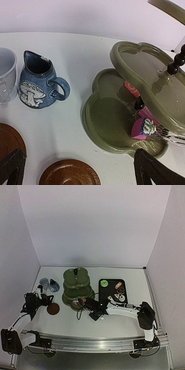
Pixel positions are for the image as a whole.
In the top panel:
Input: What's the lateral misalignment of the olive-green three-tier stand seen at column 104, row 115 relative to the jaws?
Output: right 5.4 cm
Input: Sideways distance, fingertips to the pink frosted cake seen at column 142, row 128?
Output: right 13.3 cm
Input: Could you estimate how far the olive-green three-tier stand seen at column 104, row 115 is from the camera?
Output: 29.4 cm
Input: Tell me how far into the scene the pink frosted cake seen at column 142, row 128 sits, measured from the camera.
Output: 25.4 cm
